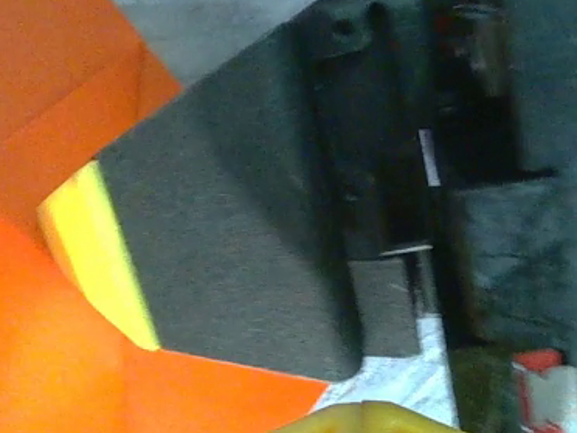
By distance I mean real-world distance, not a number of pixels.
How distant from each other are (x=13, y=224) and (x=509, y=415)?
0.343 feet

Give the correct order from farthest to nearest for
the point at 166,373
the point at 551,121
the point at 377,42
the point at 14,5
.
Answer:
the point at 166,373 > the point at 14,5 > the point at 377,42 > the point at 551,121

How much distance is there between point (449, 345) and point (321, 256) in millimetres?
27

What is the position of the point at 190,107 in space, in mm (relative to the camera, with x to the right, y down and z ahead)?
(-15, -16, 93)

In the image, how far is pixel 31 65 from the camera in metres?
0.13

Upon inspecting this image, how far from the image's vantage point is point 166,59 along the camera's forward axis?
0.15 metres

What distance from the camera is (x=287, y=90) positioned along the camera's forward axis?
0.09 metres

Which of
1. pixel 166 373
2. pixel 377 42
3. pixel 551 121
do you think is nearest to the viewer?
pixel 551 121

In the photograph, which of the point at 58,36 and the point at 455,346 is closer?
the point at 455,346

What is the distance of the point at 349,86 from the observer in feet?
0.31

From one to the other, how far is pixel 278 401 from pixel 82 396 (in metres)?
0.05

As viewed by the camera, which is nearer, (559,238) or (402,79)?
(559,238)

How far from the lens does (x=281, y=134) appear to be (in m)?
0.09

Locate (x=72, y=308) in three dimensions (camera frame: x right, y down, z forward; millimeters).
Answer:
(-47, 20, 140)

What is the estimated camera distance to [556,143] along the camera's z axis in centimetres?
6.3

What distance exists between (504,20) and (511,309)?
33mm

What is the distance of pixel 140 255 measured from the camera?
0.10 metres

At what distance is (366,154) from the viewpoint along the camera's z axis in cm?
9.7

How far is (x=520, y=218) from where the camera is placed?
66 millimetres

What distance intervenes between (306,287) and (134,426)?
7.3cm

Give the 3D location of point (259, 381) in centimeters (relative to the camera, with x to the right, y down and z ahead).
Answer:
(-0.7, 4.4, 16.5)

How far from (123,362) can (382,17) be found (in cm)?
10.0

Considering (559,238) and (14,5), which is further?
(14,5)
